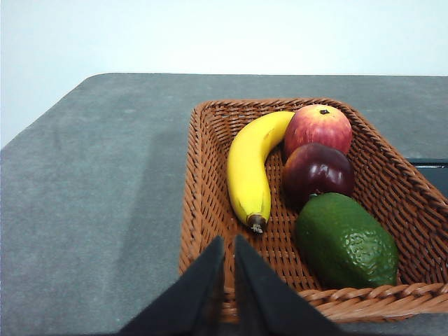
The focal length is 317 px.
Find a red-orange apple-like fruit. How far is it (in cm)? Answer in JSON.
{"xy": [318, 127], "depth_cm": 31.9}
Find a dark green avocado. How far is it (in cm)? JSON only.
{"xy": [346, 241], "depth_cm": 21.1}
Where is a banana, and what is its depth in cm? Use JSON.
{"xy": [251, 169], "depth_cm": 29.9}
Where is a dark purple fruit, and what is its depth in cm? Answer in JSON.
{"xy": [316, 171], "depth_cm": 27.7}
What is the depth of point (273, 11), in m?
0.647
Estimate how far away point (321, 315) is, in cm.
7.2
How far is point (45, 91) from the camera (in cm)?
71.0
